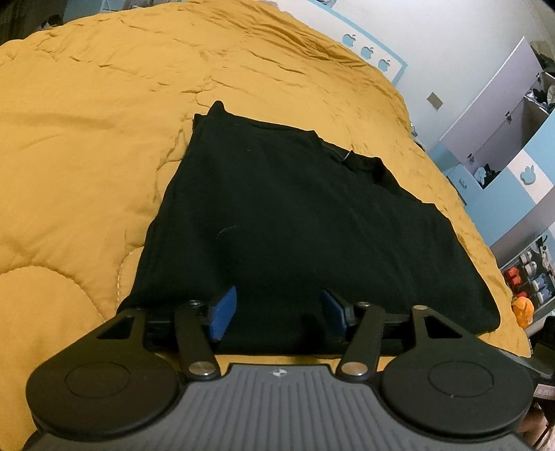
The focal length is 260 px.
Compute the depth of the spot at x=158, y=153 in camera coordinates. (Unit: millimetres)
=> Approximately 201 millimetres.
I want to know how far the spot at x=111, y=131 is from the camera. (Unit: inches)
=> 6.7 inches from the camera.
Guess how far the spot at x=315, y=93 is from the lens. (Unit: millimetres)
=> Maybe 712 millimetres.
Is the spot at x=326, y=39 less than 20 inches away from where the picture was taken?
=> No.
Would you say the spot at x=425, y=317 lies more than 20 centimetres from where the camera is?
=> No.
